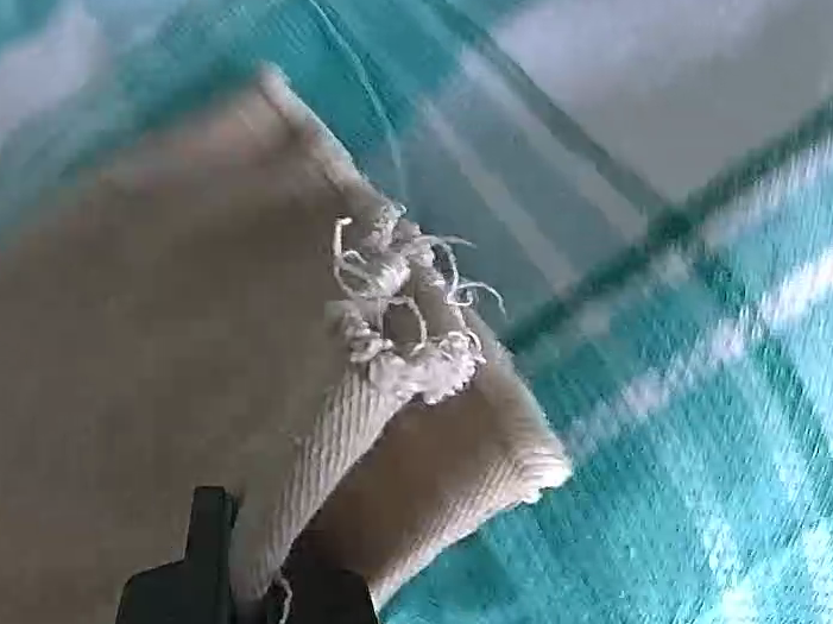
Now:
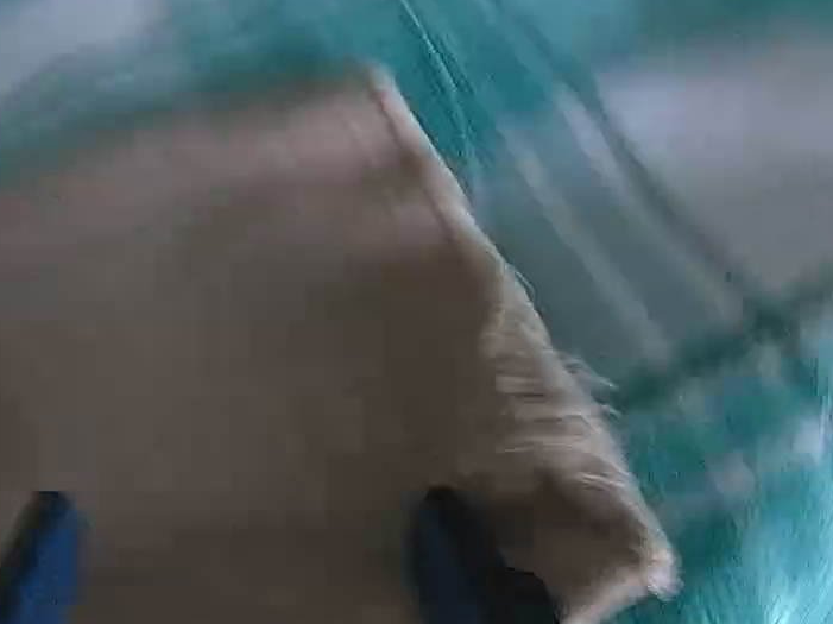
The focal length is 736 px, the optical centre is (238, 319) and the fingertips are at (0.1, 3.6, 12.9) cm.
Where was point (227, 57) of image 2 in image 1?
[165, 87]
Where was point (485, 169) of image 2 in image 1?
[401, 140]
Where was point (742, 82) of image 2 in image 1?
out of view
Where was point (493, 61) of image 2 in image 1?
[395, 31]
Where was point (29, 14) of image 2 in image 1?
out of view
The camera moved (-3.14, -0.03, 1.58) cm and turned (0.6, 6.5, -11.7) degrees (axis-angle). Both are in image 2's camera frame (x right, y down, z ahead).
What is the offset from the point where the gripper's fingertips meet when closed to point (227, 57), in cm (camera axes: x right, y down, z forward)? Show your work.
Match in image 1: (165, 87)
Lens distortion: small
Corrected for the turn = (165, 87) rotated by (-0.6, -6.5, 11.7) degrees = (129, 74)
Parallax in x = 129 - 227 = -98 px
Pixels from centre = 129 - 238 = -109 px
Depth = (focal length * move right - pixels from centre * move ahead) / parallax = (736 * (-3.14) - (-109) * 1.58) / (-98) = (-2311.04 - (-172.22)) / (-98) = -2138.82 / (-98) = 21.8 cm
Right of the camera ≈ -0.3 cm
Down from the camera ≈ -8.1 cm
Offset = (right, down, depth) - fingertips = (-0.3, -8.1, 21.8) - (0.1, 3.6, 12.9) = (-0.4, -11.7, 8.9) cm
Between the fingers? no
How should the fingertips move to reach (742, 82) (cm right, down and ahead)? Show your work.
Match in image 1: out of view, so can't triangulate
Depth by eye ≈ 14.9 cm
Right of the camera ≈ 13.0 cm
Down from the camera ≈ -6.1 cm
Offset = (right, down, depth) - fingertips = (13.0, -6.1, 14.9) - (0.1, 3.6, 12.9) = (12.9, -9.7, 2.0) cm
Between the fingers? no
